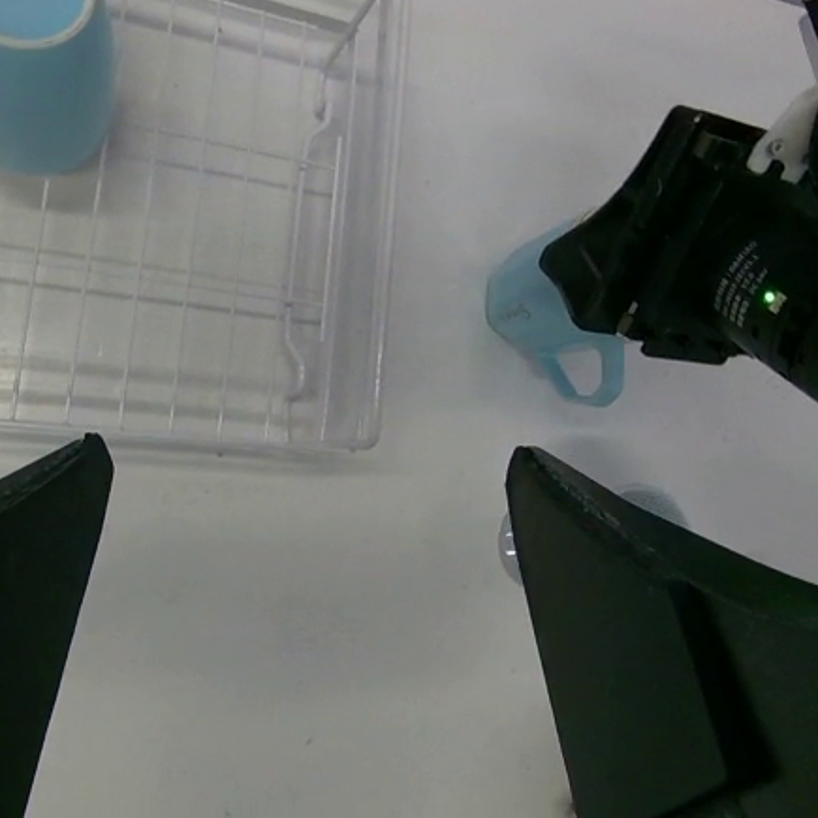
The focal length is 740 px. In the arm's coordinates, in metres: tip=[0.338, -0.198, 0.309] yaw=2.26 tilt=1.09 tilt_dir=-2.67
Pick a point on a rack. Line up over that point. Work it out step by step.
Rack: pixel (181, 292)
Where the gripper would land: (128, 481)
Error right in the image ≈ 0.024 m
Error up in the image ≈ 0.112 m
Image right, in the arm's axes = (cos(yaw), sin(yaw)) = (cos(2.26), sin(2.26)) = (-0.636, 0.772)
Image up, in the arm's axes = (-sin(yaw), cos(yaw)) = (-0.772, -0.636)
Move = error right × image right + error up × image up = 0.024 × (-0.636, 0.772) + 0.112 × (-0.772, -0.636) = (-0.102, -0.053) m
Goal = tip + move = (0.338, -0.198) + (-0.102, -0.053) = (0.236, -0.251) m
Length of the move = √((-0.102)² + (-0.053)²) = 0.115 m
Lined up before moving (within 0.02 m)? 0.115 ≥ 0.02, so no
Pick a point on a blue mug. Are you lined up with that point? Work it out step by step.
Blue mug: pixel (19, 32)
Where the gripper would land: (128, 481)
Error right in the image ≈ -0.069 m
Error up in the image ≈ 0.167 m
Image right, in the arm's axes = (cos(yaw), sin(yaw)) = (cos(2.26), sin(2.26)) = (-0.636, 0.772)
Image up, in the arm's axes = (-sin(yaw), cos(yaw)) = (-0.772, -0.636)
Move = error right × image right + error up × image up = -0.069 × (-0.636, 0.772) + 0.167 × (-0.772, -0.636) = (-0.085, -0.159) m
Goal = tip + move = (0.338, -0.198) + (-0.085, -0.159) = (0.253, -0.357) m
Length of the move = √((-0.085)² + (-0.159)²) = 0.180 m
Lined up (within 0.02 m)? 0.180 ≥ 0.02, so no
